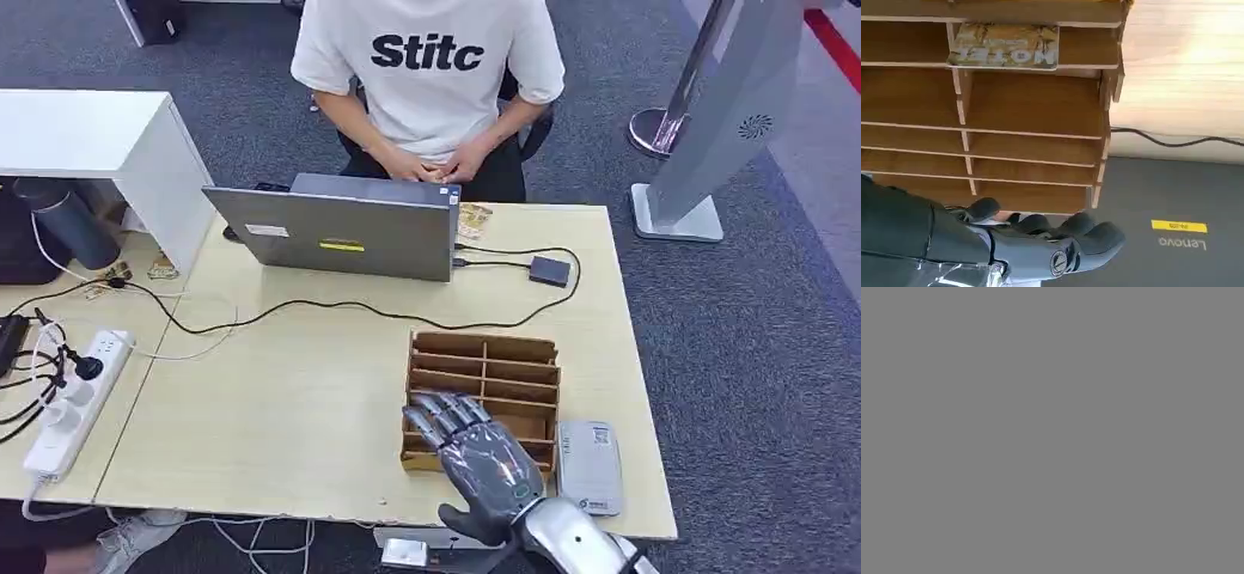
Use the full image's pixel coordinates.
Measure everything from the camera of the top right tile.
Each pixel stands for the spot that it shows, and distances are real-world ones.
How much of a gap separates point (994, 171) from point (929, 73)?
9.4 cm

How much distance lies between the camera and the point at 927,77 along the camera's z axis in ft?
0.844

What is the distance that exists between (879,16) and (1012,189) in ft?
0.549

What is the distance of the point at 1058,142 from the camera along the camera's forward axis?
26.0 cm

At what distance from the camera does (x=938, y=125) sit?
0.235 meters

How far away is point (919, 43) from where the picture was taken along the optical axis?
208mm

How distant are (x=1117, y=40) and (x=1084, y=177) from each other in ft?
0.372

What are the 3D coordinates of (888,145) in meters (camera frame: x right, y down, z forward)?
(-0.125, 0.001, 0.248)

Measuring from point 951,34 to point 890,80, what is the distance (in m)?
0.095

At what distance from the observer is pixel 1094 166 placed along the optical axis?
0.269m

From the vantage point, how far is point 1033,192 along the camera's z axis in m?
0.289

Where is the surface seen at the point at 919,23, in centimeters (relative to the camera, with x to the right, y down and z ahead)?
(-8.9, -8.0, 21.6)

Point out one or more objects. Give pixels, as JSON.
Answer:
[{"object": "organizer", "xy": [1034, 108]}, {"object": "patterned card", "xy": [1003, 44]}]

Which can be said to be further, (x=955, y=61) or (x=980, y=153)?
(x=980, y=153)

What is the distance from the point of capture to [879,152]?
0.276m

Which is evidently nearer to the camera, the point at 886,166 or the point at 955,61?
the point at 955,61

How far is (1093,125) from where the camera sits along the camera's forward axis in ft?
0.800
